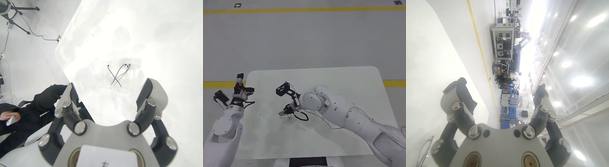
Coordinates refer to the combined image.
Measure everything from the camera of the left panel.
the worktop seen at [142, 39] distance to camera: 20.9 cm.
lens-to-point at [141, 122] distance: 5.9 cm.
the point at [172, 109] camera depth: 20.2 cm.
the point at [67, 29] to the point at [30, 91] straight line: 257.5 cm.
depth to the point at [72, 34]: 30.8 cm.
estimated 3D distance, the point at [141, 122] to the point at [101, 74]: 23.1 cm.
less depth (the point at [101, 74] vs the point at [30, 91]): The point at [101, 74].
